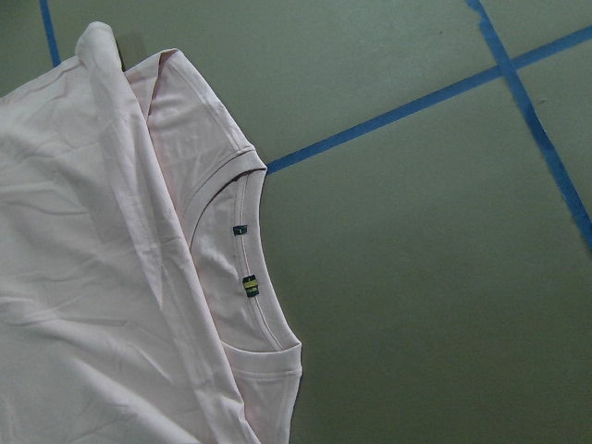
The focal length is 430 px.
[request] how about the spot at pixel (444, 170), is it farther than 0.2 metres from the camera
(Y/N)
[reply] Y
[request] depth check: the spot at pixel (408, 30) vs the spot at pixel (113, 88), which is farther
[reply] the spot at pixel (113, 88)
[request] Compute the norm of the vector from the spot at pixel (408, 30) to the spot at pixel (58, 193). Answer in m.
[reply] around 0.370 metres
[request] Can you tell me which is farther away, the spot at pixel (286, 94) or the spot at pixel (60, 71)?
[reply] the spot at pixel (60, 71)
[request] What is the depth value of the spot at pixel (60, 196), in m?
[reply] around 0.432 metres
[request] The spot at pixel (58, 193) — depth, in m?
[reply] around 0.433 metres
